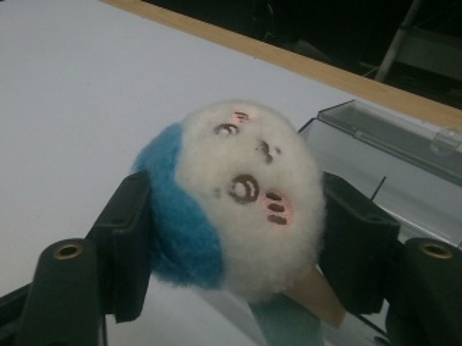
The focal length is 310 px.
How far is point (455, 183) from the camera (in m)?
0.189
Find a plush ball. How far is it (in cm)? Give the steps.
Pixel: (236, 198)
Endpoints: (154, 217), (321, 186)
Size in pixels = sqrt((321 - 154)^2 + (217 - 186)^2) = 170 px
Real size: about 4.0 cm
Depth = focal length * real size / size in pixels = 310 * 4.0 / 170 = 7.3 cm
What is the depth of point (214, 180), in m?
0.068
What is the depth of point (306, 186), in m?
0.070
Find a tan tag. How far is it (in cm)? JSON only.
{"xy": [316, 294], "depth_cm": 7.4}
